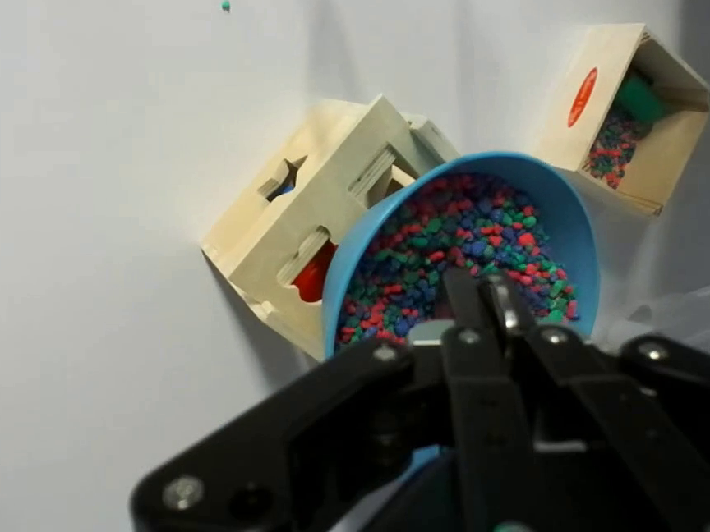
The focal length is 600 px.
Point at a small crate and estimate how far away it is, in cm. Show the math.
Position in the image: (359, 151)
Endpoints: (254, 312), (391, 105)
Size in the image = √((391 − 254)² + (312 − 105)²) = 248 px
Real size ≈ 13.3 cm
Depth = focal length × real size ÷ size in the image = 600 × 13.3 ÷ 248 = 32.2 cm
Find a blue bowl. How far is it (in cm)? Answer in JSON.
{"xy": [564, 222], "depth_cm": 33.8}
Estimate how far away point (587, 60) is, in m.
0.525
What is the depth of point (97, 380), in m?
0.416
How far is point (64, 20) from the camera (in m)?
0.351
